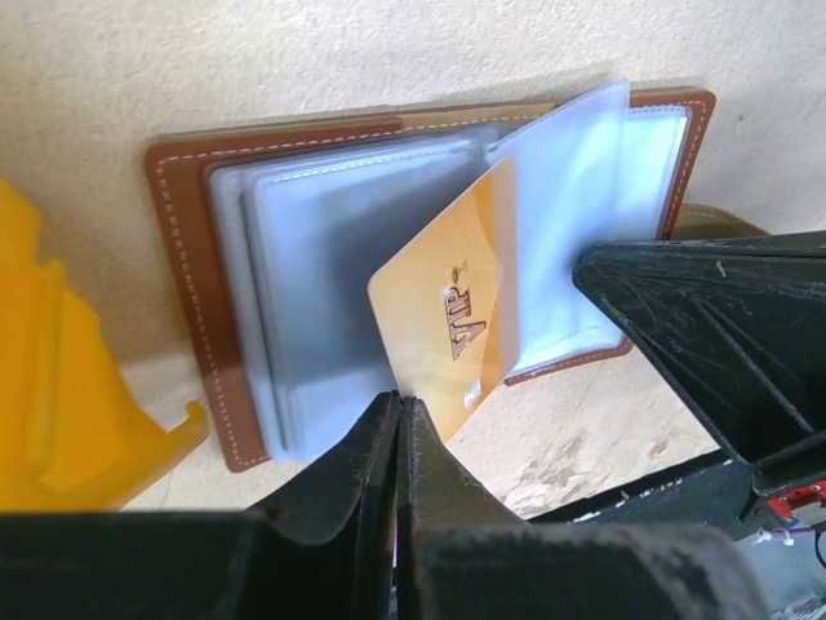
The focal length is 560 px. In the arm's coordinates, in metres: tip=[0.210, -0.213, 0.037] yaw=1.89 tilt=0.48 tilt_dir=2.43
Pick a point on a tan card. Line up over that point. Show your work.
Tan card: pixel (439, 284)
Going straight down, the gripper lands at: (367, 348)
Offset right in the picture: about 0.013 m
Offset up in the picture: about 0.032 m
Picture right, in the arm's axes = (cos(yaw), sin(yaw)) = (cos(1.89), sin(1.89)) = (-0.314, 0.949)
Picture up, in the arm's axes = (-sin(yaw), cos(yaw)) = (-0.949, -0.314)
Move = offset right * picture right + offset up * picture up = 0.013 * (-0.314, 0.949) + 0.032 * (-0.949, -0.314) = (-0.034, 0.002) m
Target = tip + move = (0.210, -0.213) + (-0.034, 0.002) = (0.176, -0.211) m
Distance to move = sqrt((-0.034)^2 + 0.002^2) = 0.034 m
Already lined up (within 0.02 m)? 0.034 >= 0.02, so no
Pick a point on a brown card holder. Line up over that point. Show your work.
Brown card holder: pixel (183, 158)
Going straight down, the gripper lands at: (367, 348)
Offset right in the picture: about -0.039 m
Offset up in the picture: about 0.063 m
Picture right, in the arm's axes = (cos(yaw), sin(yaw)) = (cos(1.89), sin(1.89)) = (-0.314, 0.949)
Picture up, in the arm's axes = (-sin(yaw), cos(yaw)) = (-0.949, -0.314)
Move = offset right * picture right + offset up * picture up = -0.039 * (-0.314, 0.949) + 0.063 * (-0.949, -0.314) = (-0.048, -0.057) m
Target = tip + move = (0.210, -0.213) + (-0.048, -0.057) = (0.162, -0.270) m
Distance to move = sqrt((-0.048)^2 + (-0.057)^2) = 0.075 m
Already lined up (within 0.02 m)? 0.075 >= 0.02, so no
